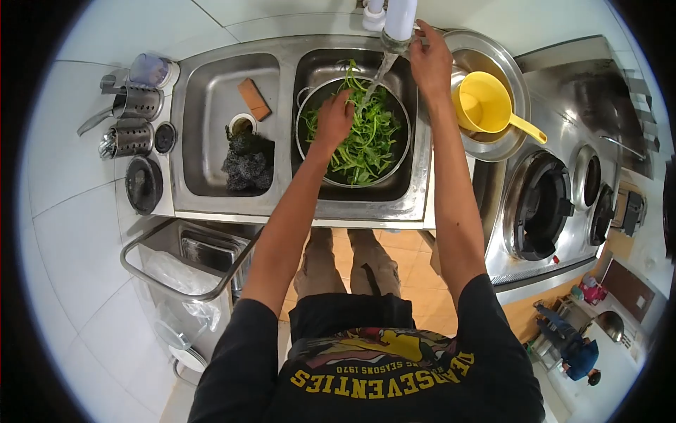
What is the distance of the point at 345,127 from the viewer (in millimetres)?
421

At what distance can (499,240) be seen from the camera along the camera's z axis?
57.6cm

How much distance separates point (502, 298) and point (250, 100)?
2.157 meters

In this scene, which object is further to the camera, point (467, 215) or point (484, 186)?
point (484, 186)

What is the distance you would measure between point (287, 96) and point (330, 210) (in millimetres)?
318

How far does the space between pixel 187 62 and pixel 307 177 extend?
0.562 m

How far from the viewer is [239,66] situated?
1.711 feet

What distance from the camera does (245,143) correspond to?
57.6cm

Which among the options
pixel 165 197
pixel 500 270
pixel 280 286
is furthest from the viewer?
pixel 500 270

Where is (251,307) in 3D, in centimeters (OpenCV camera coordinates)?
(-11.2, 10.9, 20.8)

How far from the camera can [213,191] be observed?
591mm

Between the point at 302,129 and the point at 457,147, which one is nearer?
the point at 457,147

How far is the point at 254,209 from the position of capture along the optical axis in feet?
1.814

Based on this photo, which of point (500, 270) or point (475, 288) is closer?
point (475, 288)

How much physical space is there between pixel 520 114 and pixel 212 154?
929 mm

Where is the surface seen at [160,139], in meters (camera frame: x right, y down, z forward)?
(-0.584, -0.219, 0.441)

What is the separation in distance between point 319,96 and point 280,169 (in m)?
0.229

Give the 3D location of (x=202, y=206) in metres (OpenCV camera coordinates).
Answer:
(-0.447, -0.012, 0.542)

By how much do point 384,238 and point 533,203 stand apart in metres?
0.946

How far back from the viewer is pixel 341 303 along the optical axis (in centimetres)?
52.5

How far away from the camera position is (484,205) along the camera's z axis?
0.555m

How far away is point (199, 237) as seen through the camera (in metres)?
0.775

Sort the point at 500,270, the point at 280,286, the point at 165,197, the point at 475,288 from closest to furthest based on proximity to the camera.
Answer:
the point at 475,288
the point at 280,286
the point at 165,197
the point at 500,270
